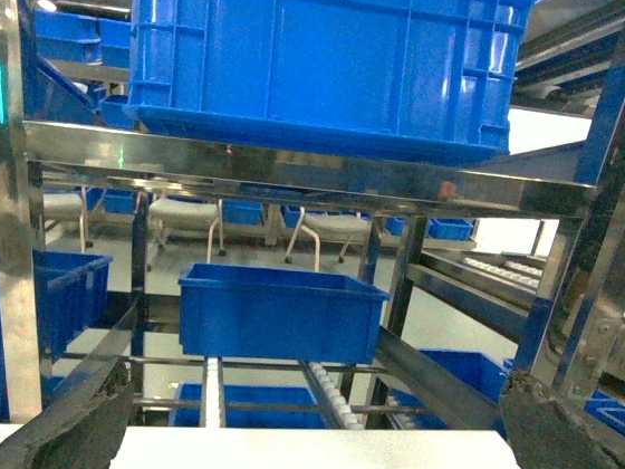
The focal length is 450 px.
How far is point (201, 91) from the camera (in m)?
0.433
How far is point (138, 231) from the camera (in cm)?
118.0
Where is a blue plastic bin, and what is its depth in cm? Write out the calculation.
Position in the image: (314, 316)
Edge pixels: (180, 308), (379, 318)
Size in the image = √((379 - 180)² + (318 - 308)²) = 199 px
Real size ≈ 45.3 cm
Distance from the camera = focal length × real size / size in the image = 450 × 45.3 / 199 = 102.4 cm
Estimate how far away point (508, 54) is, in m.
0.477
